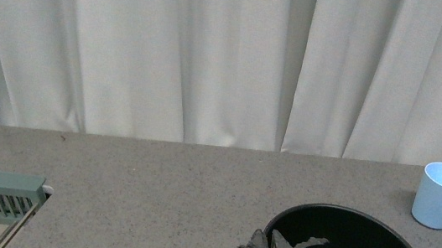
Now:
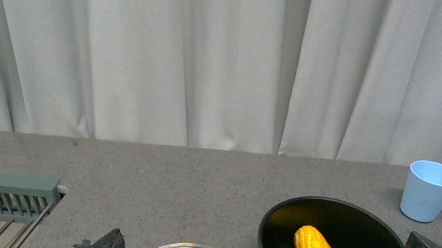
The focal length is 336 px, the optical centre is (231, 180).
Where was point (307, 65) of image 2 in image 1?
[314, 57]
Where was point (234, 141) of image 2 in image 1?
[234, 136]
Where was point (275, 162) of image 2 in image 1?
[277, 160]
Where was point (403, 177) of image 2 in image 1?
[413, 178]
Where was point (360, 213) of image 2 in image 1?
[372, 223]
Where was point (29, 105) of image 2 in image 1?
[14, 97]
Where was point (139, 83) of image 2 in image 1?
[132, 74]
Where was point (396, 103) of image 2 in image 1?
[409, 99]
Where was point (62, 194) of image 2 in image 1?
[48, 195]
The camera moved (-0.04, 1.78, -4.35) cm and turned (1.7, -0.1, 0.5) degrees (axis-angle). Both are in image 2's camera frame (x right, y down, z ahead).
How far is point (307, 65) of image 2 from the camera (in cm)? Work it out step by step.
Match in image 1: (314, 57)
Lens distortion: small
With the camera's turn undone = (314, 57) rotated by (-1.7, 0.1, -0.5) degrees = (313, 67)
Parallax in x = 313 - 307 = 6 px, too small to triangulate
Depth by eye ~ 59.1 cm
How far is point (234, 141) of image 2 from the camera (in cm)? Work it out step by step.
Match in image 1: (234, 136)
Lens distortion: small
With the camera's turn undone = (234, 136) rotated by (-1.7, 0.1, -0.5) degrees = (234, 146)
Parallax in y = 146 - 141 = 5 px, too small to triangulate
Depth by eye ~ 71.3 cm
